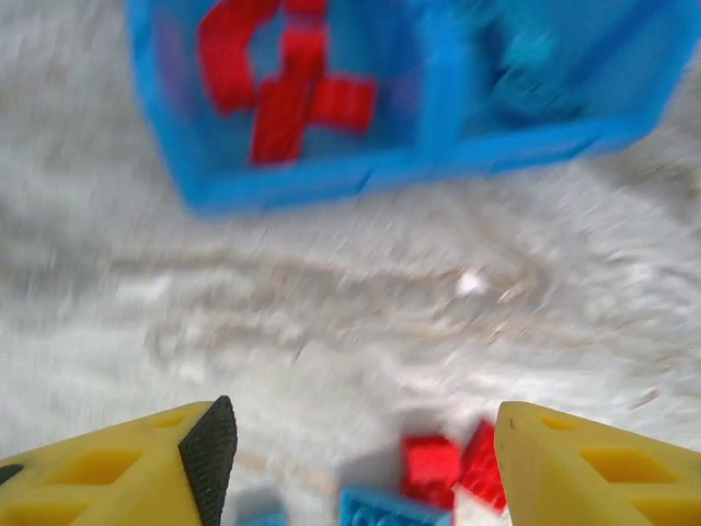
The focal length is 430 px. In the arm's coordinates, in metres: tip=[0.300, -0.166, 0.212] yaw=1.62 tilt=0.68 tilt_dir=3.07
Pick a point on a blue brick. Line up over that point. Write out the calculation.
Blue brick: pixel (366, 506)
Going straight down, the gripper lands at: (333, 382)
Offset right in the picture ~ 0.020 m
Offset up in the picture ~ -0.070 m
Picture right, in the arm's axes = (cos(yaw), sin(yaw)) = (cos(1.62), sin(1.62)) = (-0.049, 0.999)
Picture up, in the arm's axes = (-sin(yaw), cos(yaw)) = (-0.999, -0.049)
Move = offset right * picture right + offset up * picture up = 0.020 * (-0.049, 0.999) + (-0.070) * (-0.999, -0.049) = (0.069, 0.023) m
Target = tip + move = (0.300, -0.166) + (0.069, 0.023) = (0.369, -0.143) m
Distance to move = sqrt(0.069**2 + 0.023**2) = 0.073 m
Lined up to begin with (within 0.02 m)? 0.073 >= 0.02, so no
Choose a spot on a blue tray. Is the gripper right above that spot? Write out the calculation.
Blue tray: pixel (495, 87)
Going straight down, the gripper lands at: (333, 382)
Offset right in the picture ~ 0.120 m
Offset up in the picture ~ 0.215 m
Picture right, in the arm's axes = (cos(yaw), sin(yaw)) = (cos(1.62), sin(1.62)) = (-0.049, 0.999)
Picture up, in the arm's axes = (-sin(yaw), cos(yaw)) = (-0.999, -0.049)
Move = offset right * picture right + offset up * picture up = 0.120 * (-0.049, 0.999) + 0.215 * (-0.999, -0.049) = (-0.221, 0.109) m
Target = tip + move = (0.300, -0.166) + (-0.221, 0.109) = (0.079, -0.057) m
Distance to move = sqrt((-0.221)**2 + 0.109**2) = 0.246 m
Lined up (within 0.02 m)? 0.246 >= 0.02, so no
